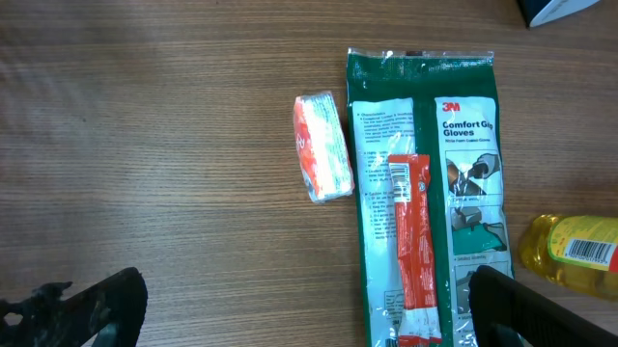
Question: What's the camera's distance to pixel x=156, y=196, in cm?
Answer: around 24.8 centimetres

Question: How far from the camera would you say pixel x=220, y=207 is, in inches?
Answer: around 10.0 inches

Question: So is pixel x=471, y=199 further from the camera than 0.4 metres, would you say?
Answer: no

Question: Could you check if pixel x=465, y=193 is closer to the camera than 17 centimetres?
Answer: no

